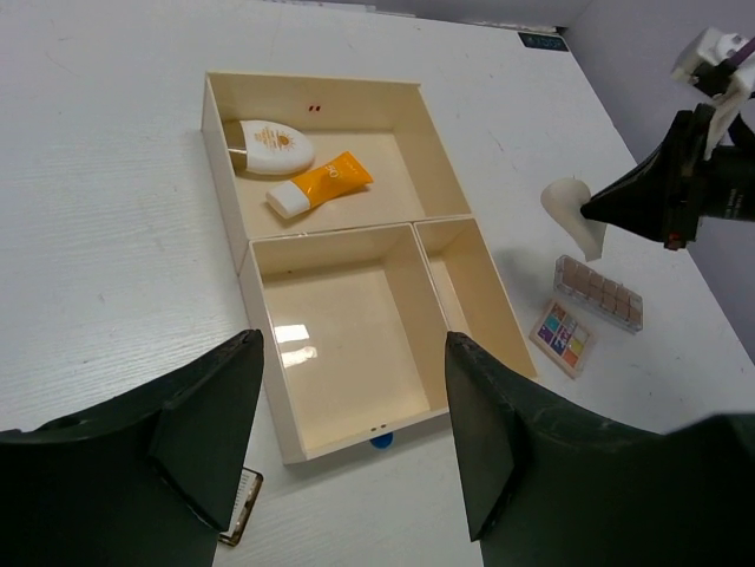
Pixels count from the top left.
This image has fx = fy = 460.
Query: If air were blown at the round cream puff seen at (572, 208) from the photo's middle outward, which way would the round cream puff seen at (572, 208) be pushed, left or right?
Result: Right
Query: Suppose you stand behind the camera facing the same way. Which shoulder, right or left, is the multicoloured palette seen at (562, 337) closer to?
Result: Right
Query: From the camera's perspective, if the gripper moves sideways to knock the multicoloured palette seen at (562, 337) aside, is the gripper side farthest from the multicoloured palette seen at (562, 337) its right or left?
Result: Left
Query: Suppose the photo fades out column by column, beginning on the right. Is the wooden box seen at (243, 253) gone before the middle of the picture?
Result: No
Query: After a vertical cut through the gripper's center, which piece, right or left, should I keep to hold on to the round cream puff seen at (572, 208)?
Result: Right
